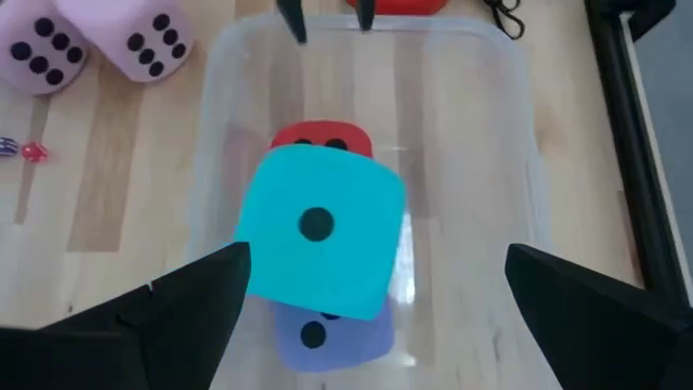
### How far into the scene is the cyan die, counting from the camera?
The estimated depth of the cyan die from the camera is 17 centimeters.

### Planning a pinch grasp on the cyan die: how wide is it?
To grasp the cyan die, the gripper must open about 8 centimeters.

